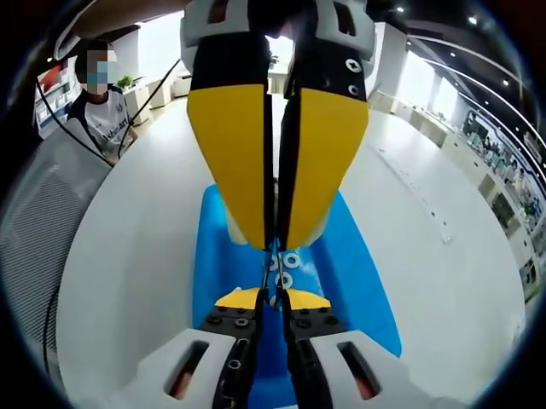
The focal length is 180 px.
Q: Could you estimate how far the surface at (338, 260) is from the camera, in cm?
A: 15.0 cm, roughly.
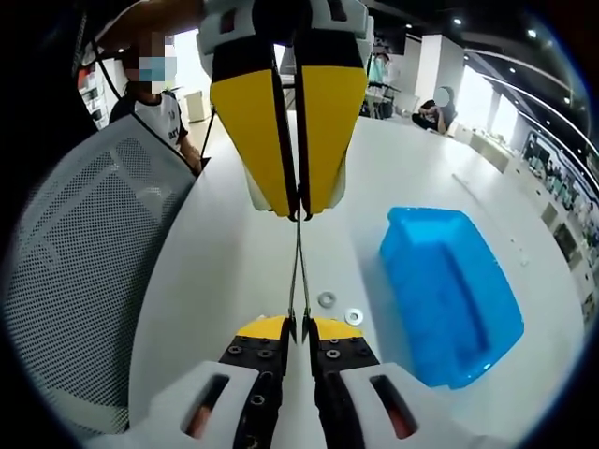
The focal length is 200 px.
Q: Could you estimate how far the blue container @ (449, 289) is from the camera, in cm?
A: 16.4 cm, roughly.
